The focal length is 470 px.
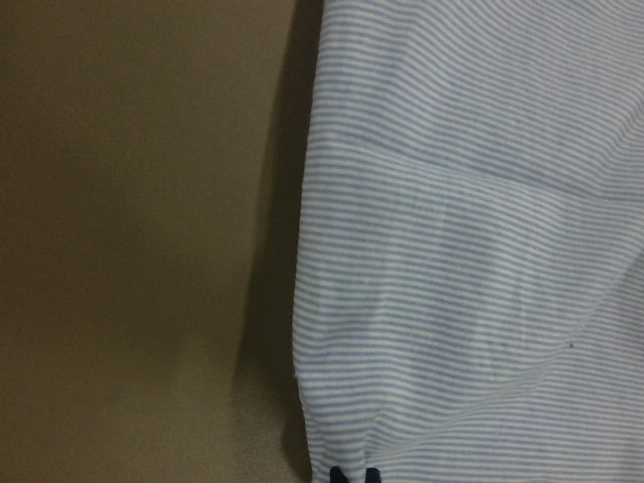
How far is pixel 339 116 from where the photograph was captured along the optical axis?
149mm

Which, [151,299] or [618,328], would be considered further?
[618,328]

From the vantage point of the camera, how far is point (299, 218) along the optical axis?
0.530 ft

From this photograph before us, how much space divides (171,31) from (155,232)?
6.2cm

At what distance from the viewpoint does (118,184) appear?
14.2 cm

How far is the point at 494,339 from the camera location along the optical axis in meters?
0.169

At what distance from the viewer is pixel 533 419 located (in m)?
0.185

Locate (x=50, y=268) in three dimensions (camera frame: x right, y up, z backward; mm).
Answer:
(-81, -7, -139)

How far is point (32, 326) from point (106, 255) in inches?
1.15

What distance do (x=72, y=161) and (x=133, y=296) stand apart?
44 millimetres

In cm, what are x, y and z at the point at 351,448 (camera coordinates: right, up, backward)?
(0.9, -6.3, -14.4)

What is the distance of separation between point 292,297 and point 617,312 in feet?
0.469

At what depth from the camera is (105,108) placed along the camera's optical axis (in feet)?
0.457

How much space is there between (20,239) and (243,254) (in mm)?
65

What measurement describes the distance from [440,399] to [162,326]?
0.096 m

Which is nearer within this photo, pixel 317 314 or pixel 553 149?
pixel 317 314

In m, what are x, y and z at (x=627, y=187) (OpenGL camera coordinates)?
(0.130, 0.024, -0.198)

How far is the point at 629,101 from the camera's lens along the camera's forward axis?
0.197 metres

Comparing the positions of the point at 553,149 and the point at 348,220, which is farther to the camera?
the point at 553,149

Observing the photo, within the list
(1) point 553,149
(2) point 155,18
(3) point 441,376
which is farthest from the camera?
(1) point 553,149

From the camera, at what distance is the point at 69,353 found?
0.142 meters

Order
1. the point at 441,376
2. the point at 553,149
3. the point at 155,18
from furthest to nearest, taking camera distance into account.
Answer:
1. the point at 553,149
2. the point at 441,376
3. the point at 155,18

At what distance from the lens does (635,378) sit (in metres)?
0.205
